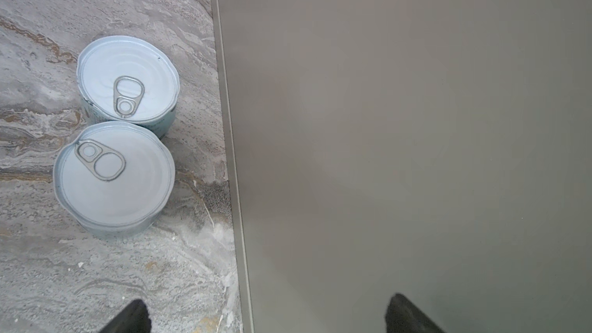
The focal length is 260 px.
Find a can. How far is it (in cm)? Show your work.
Pixel: (128, 76)
Edges: (119, 120), (137, 38)
Span in the image = sqrt((137 - 119)**2 + (120 - 38)**2) = 84 px
Actual span ~ 7.1 cm
Distance = focal length * actual span / span in the image = 260 * 7.1 / 84 = 22.0 cm
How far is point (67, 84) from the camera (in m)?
0.246
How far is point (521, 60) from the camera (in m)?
0.087
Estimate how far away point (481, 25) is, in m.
0.096
